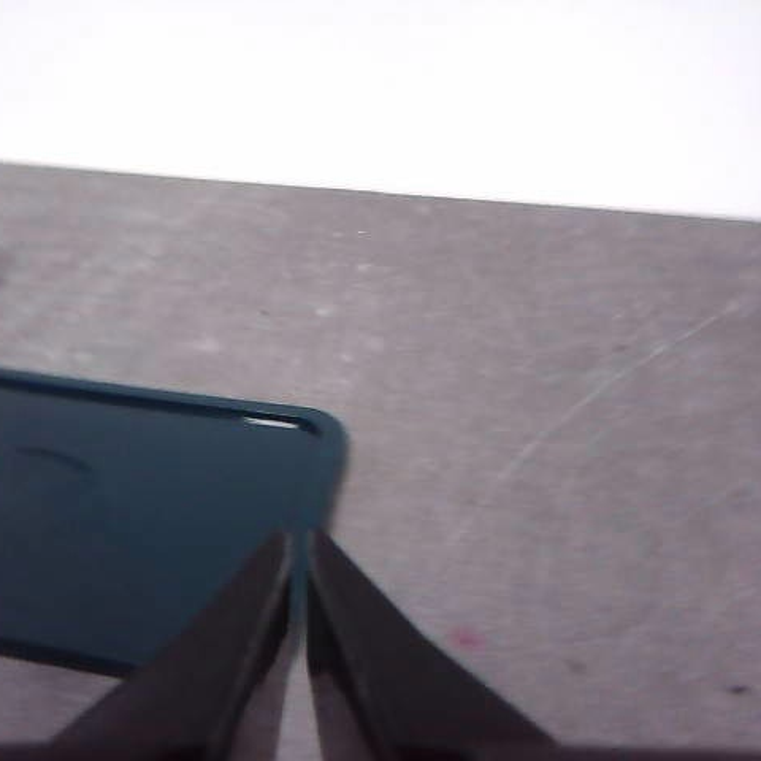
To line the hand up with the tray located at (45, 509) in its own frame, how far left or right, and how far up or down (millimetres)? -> Left: 108 mm, down: 92 mm.
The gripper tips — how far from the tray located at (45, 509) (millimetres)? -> About 215 mm.
